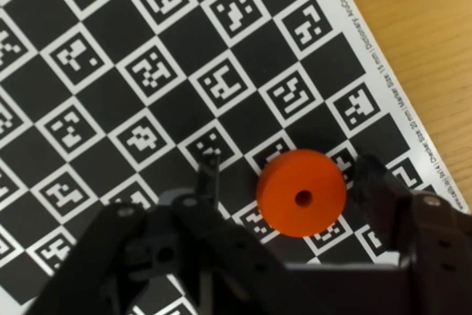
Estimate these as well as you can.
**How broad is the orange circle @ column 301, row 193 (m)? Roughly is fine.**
About 0.04 meters across.

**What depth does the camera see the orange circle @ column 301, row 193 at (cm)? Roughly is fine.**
Close to 16 centimeters.

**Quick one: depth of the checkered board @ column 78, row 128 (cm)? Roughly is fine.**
16 centimeters from the camera.

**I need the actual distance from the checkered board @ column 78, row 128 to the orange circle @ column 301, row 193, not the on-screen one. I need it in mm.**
roughly 95 millimeters

